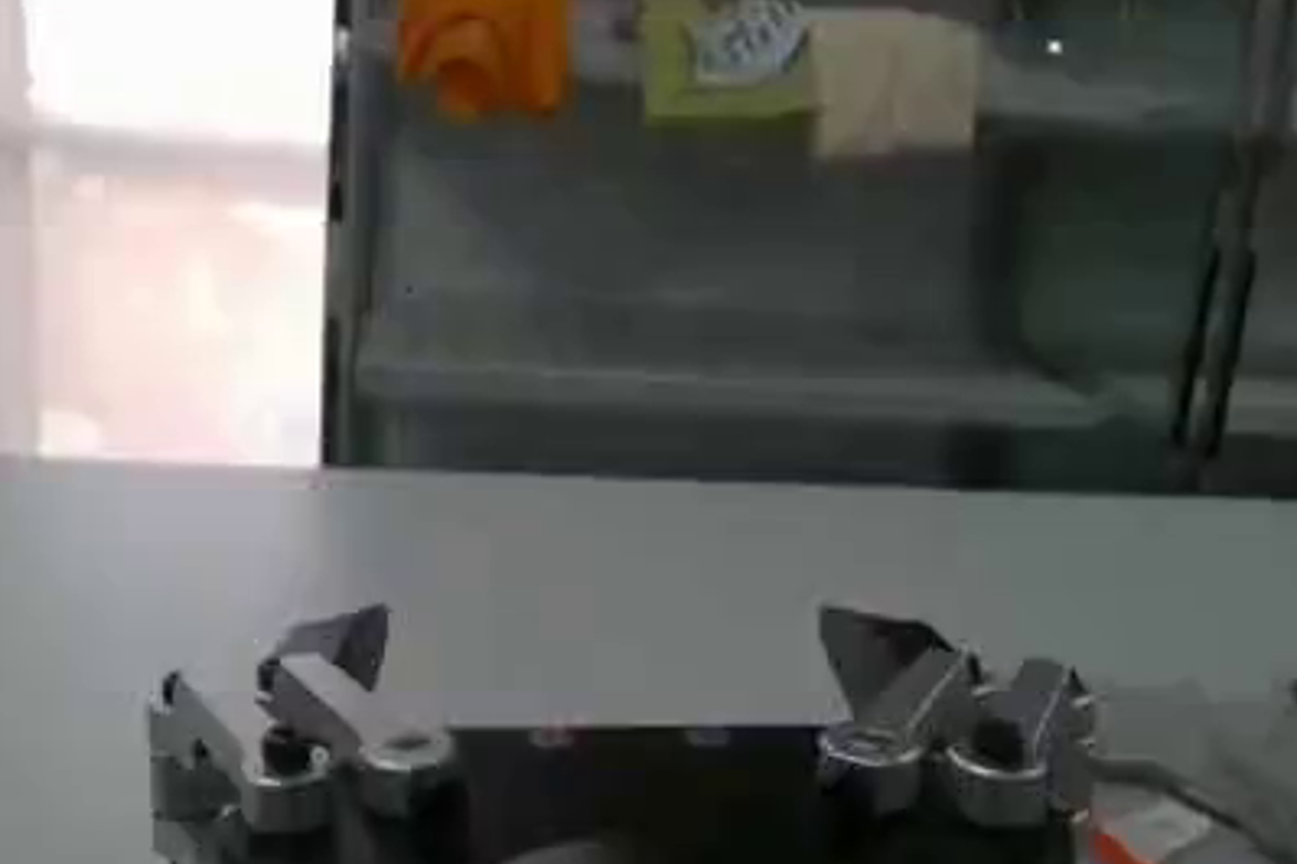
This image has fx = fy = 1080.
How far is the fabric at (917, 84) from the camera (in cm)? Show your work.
Real span ~ 19.0 cm
Endpoints: (816, 84), (979, 84)
Span in the image = 979 - 816 = 163 px
Depth = focal length * real span / span in the image = 1080 * 19.0 / 163 = 125.9 cm
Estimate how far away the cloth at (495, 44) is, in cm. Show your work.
Real span ~ 17.9 cm
Endpoints: (399, 44), (568, 44)
Span in the image = 568 - 399 = 169 px
Depth = focal length * real span / span in the image = 1080 * 17.9 / 169 = 114.4 cm
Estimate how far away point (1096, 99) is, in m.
1.240
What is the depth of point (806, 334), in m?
1.511
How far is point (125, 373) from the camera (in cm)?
179.6
